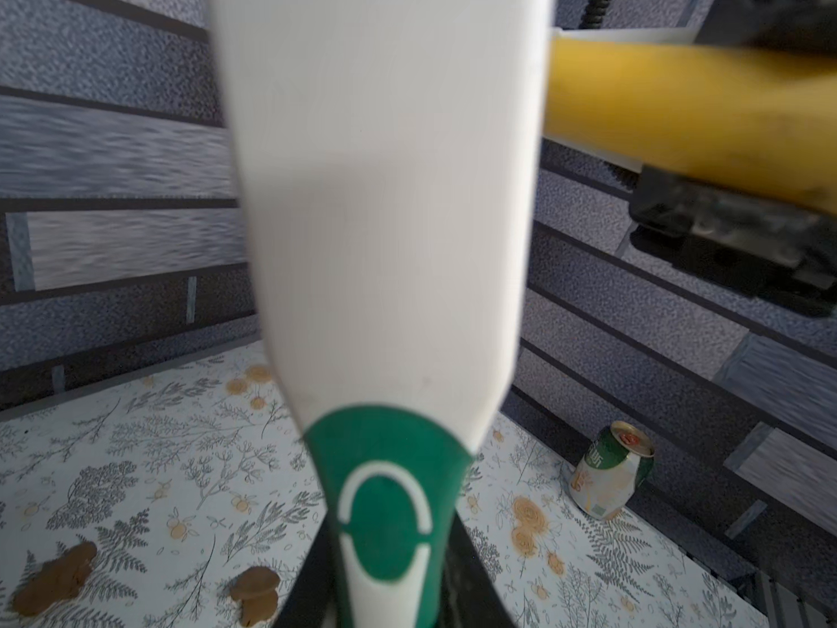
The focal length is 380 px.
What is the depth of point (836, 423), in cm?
45.1
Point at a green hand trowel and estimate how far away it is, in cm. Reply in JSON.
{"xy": [381, 55], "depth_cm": 4.2}
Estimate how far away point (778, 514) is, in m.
0.499
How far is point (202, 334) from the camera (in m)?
0.576
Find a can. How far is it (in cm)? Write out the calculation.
Location: (618, 459)
Opposite edges: (584, 511), (639, 430)
Span in the image = √((639 − 584)² + (511 − 430)²) = 98 px
True span ≈ 12.4 cm
Depth = focal length × true span ÷ span in the image = 380 × 12.4 ÷ 98 = 48.1 cm
